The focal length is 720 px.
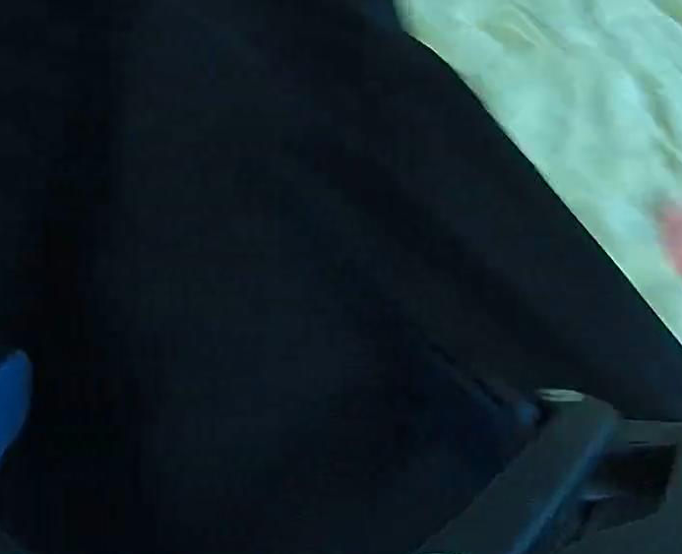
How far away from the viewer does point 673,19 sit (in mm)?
274

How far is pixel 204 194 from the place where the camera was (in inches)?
6.12

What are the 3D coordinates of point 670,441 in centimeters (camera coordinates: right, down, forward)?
(4.2, 2.1, 8.5)

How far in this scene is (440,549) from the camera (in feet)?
0.217

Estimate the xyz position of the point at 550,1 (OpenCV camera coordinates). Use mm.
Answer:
(84, -103, 262)

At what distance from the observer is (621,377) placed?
0.473 ft

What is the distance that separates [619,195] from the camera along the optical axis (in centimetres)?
19.7

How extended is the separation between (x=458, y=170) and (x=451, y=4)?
0.330 ft

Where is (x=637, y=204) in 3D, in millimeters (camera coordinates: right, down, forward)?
(85, -18, 197)

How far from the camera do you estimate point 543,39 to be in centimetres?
24.3

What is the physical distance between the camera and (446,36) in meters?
0.231

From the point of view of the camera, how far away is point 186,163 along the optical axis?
0.158 meters

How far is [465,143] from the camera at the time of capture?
0.588 ft
